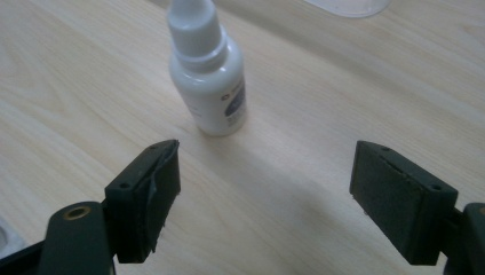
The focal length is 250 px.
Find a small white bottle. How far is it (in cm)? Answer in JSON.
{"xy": [206, 60], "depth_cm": 8.8}
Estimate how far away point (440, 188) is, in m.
0.064
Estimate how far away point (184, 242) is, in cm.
12.6
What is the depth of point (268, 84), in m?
0.152
